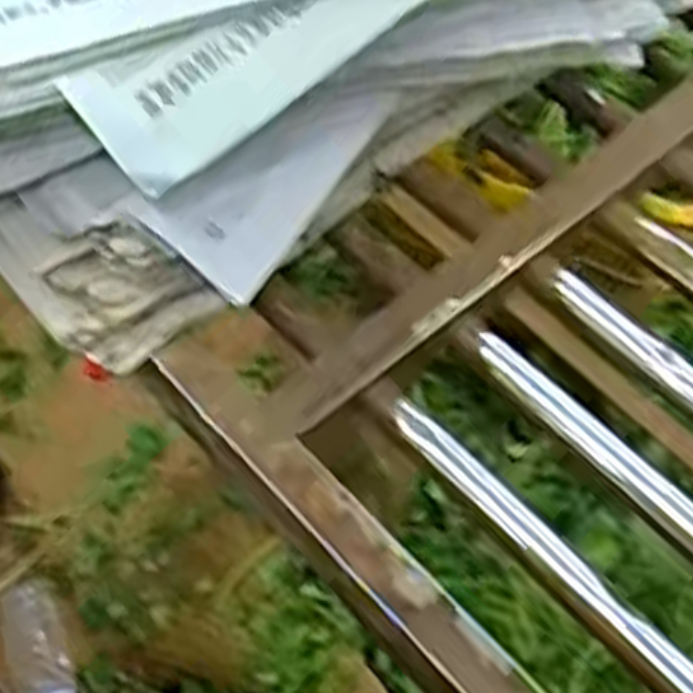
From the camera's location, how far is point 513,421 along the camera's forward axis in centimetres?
152.2

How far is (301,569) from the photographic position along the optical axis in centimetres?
125.5

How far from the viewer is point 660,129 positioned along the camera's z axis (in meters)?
0.67

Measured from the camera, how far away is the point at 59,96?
491 mm

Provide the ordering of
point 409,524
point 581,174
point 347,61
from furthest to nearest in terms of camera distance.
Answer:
point 409,524, point 581,174, point 347,61

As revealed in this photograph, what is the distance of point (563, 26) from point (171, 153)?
0.780ft

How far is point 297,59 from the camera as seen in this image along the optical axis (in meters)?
0.53

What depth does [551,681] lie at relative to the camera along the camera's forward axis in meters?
1.25

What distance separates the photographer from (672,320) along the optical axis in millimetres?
1461

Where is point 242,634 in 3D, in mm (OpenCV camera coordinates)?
(-109, 292, 1238)

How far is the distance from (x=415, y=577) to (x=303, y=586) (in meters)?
0.72

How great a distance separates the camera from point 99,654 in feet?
4.16

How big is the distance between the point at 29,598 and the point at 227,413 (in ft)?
2.67

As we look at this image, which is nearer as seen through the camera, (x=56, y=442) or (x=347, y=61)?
(x=347, y=61)

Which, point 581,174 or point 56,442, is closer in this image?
point 581,174

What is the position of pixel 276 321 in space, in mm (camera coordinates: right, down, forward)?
(-34, -13, 565)

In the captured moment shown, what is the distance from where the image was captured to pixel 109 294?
533 mm

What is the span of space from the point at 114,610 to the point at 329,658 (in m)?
0.27

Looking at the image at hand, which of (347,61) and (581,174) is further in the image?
(581,174)

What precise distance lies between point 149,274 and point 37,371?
93.9cm

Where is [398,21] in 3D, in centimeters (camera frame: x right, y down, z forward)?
(2.6, -15.8, 56.1)

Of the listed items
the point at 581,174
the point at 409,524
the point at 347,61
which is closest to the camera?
the point at 347,61

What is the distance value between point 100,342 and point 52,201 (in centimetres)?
7.0
